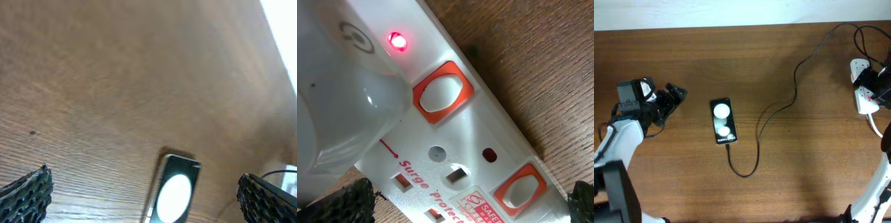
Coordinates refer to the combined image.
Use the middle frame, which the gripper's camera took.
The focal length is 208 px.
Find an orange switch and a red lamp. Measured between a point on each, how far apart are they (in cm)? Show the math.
Orange switch: at (442, 93), depth ≈ 7.7 cm
Red lamp: at (397, 41), depth ≈ 7.1 cm
Difference in the image plane ≈ 2.3 cm
Depth difference = 7.7 - 7.1 = 0.6 cm
Total distance = √(difference in the image plane² + depth difference²) = √(2.3² + 0.6²) = 2.4 cm
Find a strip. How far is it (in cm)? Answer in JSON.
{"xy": [463, 165], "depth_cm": 8.6}
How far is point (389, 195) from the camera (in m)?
0.095
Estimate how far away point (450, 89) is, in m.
0.077
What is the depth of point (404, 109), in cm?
6.0
